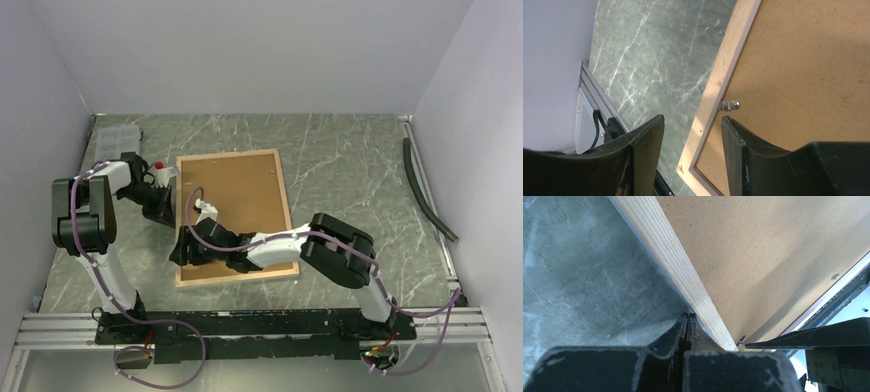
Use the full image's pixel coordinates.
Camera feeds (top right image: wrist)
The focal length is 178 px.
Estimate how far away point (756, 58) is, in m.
0.135
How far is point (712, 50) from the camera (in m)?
0.174
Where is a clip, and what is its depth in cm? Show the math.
Location: (729, 105)
Opposite edges: (718, 106), (740, 104)
Size in pixels = √((740 − 718)² + (106 − 104)²) = 22 px
Physical size ≈ 1.9 cm
Distance from the camera = focal length × physical size / size in pixels = 178 × 1.9 / 22 = 15.4 cm
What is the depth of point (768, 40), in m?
0.128
